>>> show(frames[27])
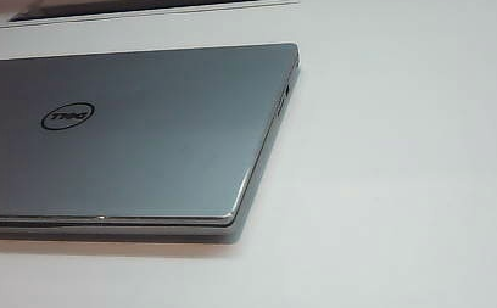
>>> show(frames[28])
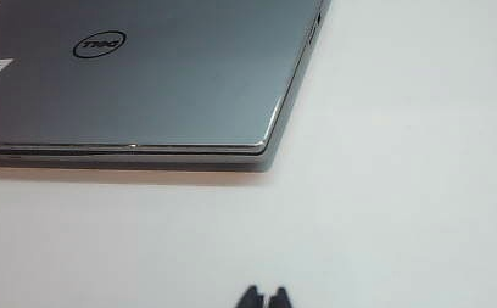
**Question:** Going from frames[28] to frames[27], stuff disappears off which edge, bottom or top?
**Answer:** bottom

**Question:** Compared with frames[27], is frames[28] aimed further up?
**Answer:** no

